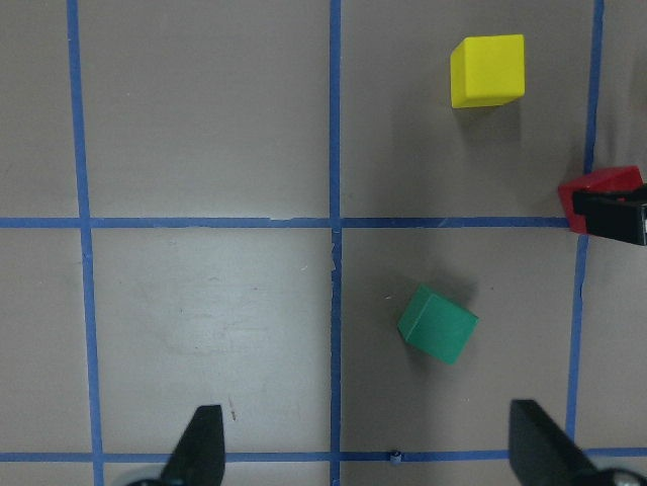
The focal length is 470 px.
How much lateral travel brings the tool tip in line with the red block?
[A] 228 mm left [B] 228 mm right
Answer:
[B] 228 mm right
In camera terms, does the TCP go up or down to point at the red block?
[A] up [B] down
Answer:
[A] up
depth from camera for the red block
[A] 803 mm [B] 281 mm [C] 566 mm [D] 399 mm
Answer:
[D] 399 mm
